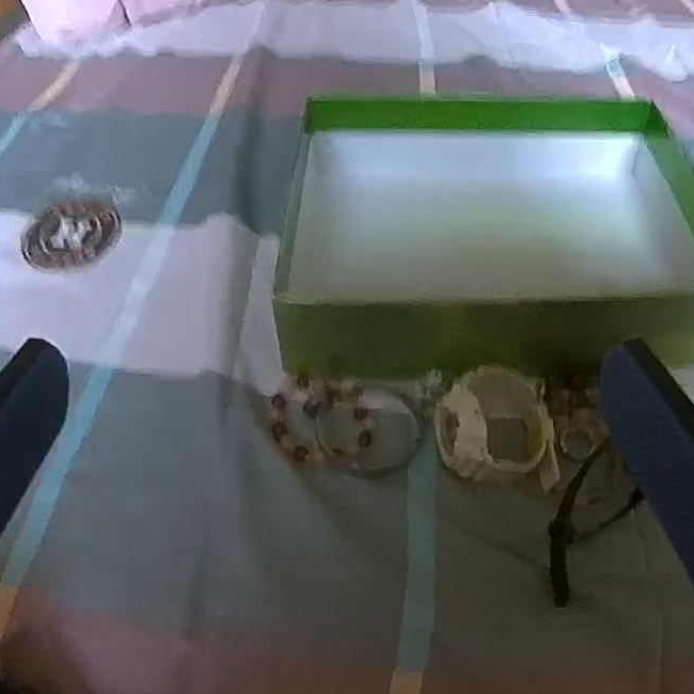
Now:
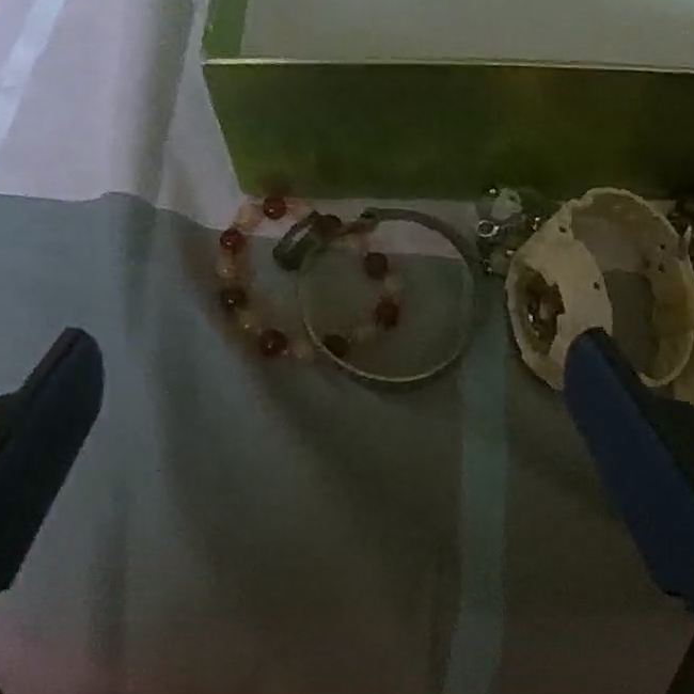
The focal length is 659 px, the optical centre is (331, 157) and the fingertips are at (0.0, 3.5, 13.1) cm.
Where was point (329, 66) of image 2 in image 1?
[341, 305]
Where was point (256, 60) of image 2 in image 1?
[299, 302]
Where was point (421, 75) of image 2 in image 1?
[385, 305]
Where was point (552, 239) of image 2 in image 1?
[455, 393]
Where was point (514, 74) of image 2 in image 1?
[451, 307]
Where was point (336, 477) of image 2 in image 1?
[338, 526]
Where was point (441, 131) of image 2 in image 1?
[404, 340]
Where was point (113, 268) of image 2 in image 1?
[210, 414]
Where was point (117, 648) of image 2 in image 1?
[199, 628]
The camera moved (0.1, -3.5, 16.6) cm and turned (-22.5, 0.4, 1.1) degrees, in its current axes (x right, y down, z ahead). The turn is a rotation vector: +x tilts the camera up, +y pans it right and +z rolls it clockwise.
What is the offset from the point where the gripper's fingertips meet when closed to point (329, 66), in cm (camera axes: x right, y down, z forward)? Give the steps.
In image 1: (341, 305)
Lens distortion: too large to triangulate
Depth by eye: about 16.3 cm
Right of the camera = (x - centre x) * depth / focal length = (329 - 331) * 16.3 / 659 = 0.0 cm
Down from the camera = (y - centre y) * depth / focal length = (66 - 157) * 16.3 / 659 = -2.3 cm
Offset = (right, down, depth) - fingertips = (0.0, -2.3, 16.3) - (0.0, 3.5, 13.1) = (0.0, -5.8, 3.2) cm
Between the fingers? no
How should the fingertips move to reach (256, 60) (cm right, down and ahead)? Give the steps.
In image 1: (299, 302)
Lens distortion: small
With the camera's turn undone = (299, 302) rotated by (22.5, -0.4, -1.1) degrees = (295, 40)
Parallax in x = 295 - 256 = 39 px
Pixels from centre = 295 - 331 = -36 px
Depth = (focal length * move right - pixels from centre * move ahead) / parallax = (659 * 0.1 - (-36) * 16.6) / 39 = (65.9 - (-597.6)) / 39 = 663.5 / 39 = 17.0 cm
Right of the camera = (x - centre x) * depth / focal length = (256 - 331) * 17.0 / 659 = -1.9 cm
Down from the camera = (y - centre y) * depth / focal length = (60 - 157) * 17.0 / 659 = -2.5 cm
Offset = (right, down, depth) - fingertips = (-1.9, -2.5, 17.0) - (0.0, 3.5, 13.1) = (-1.9, -6.0, 3.9) cm
Between the fingers? no
